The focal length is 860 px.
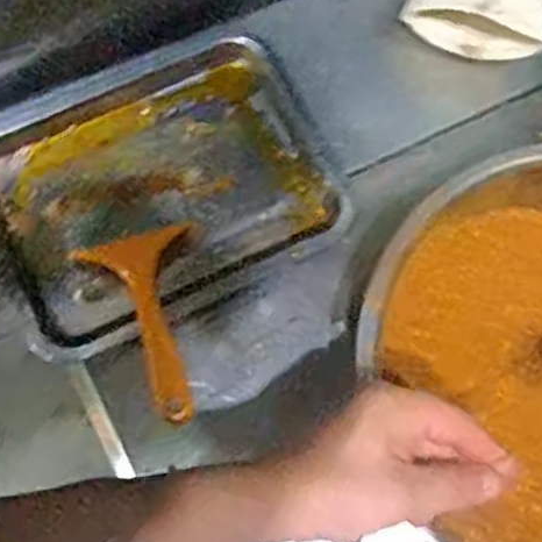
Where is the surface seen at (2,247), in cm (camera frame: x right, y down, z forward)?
(-20.0, -1.8, 63.7)

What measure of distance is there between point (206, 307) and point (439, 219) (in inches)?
7.09

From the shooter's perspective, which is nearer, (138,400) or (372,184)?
(138,400)

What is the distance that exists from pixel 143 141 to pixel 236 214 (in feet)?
0.309

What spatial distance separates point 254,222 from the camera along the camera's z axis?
66.0 centimetres

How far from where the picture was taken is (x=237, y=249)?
2.140 ft

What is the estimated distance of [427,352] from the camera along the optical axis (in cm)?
61.8

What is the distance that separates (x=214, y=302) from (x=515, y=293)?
8.76 inches

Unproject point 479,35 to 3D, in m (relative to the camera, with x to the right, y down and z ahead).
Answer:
(0.163, -0.184, 0.678)

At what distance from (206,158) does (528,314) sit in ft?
0.881

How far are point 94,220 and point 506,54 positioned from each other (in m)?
0.347

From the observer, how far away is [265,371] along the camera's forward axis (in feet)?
2.128

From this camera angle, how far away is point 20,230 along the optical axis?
63.5 cm

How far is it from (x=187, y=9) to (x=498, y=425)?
15.63 inches

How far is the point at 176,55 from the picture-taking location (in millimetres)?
684

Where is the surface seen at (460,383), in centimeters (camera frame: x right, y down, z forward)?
(13.5, 8.0, 63.1)

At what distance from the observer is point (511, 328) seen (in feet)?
2.122

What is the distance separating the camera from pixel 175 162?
663 millimetres

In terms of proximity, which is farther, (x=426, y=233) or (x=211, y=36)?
(x=211, y=36)

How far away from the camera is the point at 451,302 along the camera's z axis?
62.5cm

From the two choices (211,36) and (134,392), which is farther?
(211,36)
